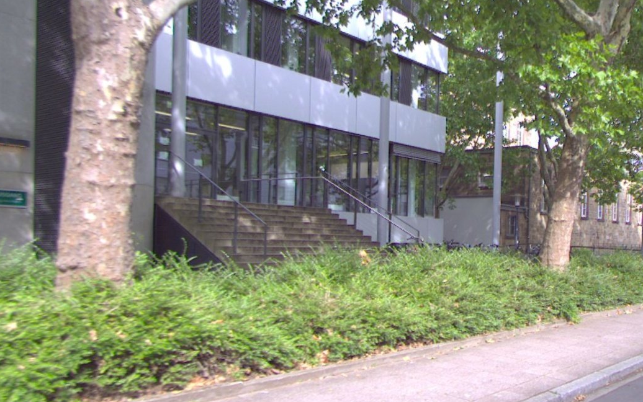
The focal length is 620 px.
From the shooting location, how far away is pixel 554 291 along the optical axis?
10099 millimetres

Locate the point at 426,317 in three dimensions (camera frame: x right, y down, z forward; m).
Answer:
(1.34, 1.44, 7.72)

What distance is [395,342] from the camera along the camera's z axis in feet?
23.7

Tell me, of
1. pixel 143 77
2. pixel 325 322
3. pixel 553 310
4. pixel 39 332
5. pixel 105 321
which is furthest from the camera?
pixel 553 310

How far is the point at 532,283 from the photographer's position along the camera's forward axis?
10.1 m

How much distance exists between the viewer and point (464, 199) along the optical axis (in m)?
38.9

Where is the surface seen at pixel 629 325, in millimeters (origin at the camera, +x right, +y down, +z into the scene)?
(5348, 2076, 9971)

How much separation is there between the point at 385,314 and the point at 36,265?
3.57 metres

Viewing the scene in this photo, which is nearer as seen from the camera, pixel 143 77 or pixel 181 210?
pixel 143 77

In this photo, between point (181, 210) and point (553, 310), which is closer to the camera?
point (553, 310)

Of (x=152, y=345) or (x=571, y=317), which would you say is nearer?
(x=152, y=345)

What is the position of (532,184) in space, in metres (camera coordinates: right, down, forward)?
(14.42, -1.17, 40.82)

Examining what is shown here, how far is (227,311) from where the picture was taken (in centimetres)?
599

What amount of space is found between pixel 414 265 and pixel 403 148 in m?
18.3

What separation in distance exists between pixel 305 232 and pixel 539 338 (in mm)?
8038

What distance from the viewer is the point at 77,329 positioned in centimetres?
480

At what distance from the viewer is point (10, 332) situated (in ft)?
15.5

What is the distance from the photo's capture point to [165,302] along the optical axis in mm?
5411

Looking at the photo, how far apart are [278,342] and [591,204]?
4784 cm

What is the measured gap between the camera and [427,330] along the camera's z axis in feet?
25.1

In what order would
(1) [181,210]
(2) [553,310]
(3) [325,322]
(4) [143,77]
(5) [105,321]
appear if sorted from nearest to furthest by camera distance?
(5) [105,321] < (4) [143,77] < (3) [325,322] < (2) [553,310] < (1) [181,210]

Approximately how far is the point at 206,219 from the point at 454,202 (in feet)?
78.5

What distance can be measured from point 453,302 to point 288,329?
2789 millimetres
